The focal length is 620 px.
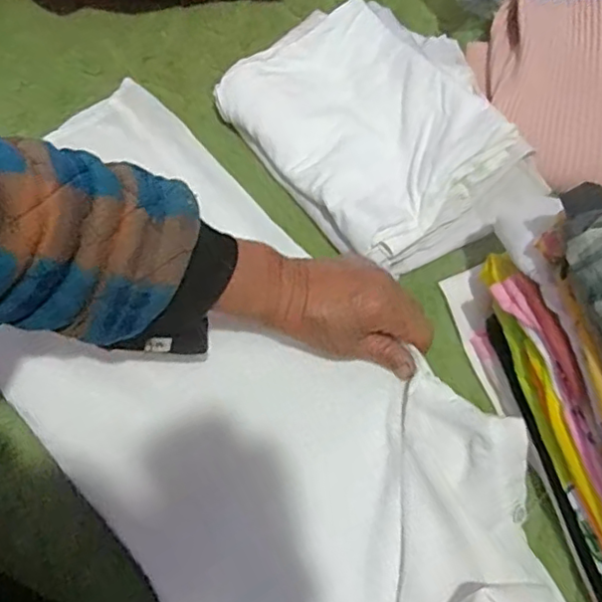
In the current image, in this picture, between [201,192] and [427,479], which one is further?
[201,192]

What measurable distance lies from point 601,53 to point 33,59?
0.518 meters

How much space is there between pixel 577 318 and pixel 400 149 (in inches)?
9.07

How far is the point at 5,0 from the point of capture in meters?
0.595

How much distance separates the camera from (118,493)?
0.429m

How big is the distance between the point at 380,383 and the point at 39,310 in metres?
0.226

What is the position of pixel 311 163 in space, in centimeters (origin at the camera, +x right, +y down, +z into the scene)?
(0.9, -11.5, 50.7)

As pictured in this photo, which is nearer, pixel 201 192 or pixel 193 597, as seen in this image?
pixel 193 597

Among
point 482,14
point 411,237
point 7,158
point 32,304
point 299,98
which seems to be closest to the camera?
point 7,158

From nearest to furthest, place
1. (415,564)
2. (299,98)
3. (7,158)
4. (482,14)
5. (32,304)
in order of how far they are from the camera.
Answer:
(7,158)
(32,304)
(415,564)
(299,98)
(482,14)

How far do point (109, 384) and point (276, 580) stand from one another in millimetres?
175

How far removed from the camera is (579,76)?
51.5cm

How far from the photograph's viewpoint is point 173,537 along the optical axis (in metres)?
0.422

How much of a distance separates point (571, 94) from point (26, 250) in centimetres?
45.1

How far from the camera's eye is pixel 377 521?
16.19 inches

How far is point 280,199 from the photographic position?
1.740ft

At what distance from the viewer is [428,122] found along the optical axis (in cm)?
50.5

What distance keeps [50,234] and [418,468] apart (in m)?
0.270

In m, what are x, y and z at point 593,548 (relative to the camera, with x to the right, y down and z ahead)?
(0.179, 0.151, 0.386)

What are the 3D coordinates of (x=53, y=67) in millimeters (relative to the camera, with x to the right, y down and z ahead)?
(-236, -223, 577)

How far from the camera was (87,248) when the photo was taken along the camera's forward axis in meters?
0.311

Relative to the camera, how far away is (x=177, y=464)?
433 mm

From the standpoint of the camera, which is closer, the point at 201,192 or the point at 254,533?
the point at 254,533
